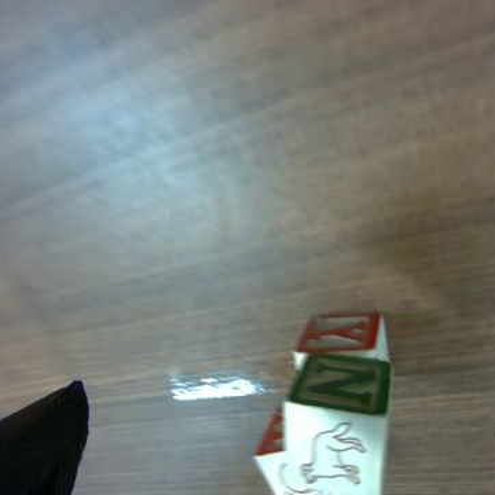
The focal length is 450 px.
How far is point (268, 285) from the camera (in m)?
0.190
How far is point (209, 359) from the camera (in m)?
0.209
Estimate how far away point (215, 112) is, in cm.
17.4
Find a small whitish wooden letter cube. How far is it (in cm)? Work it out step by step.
Position in the image: (338, 398)
Edge pixels: (285, 422), (387, 429)
Size in pixels = √((387 − 285)² + (429 − 422)²) = 102 px
Physical size ≈ 3.0 cm
Depth = focal length × physical size ÷ size in pixels = 450 × 3.0 ÷ 102 = 13.2 cm
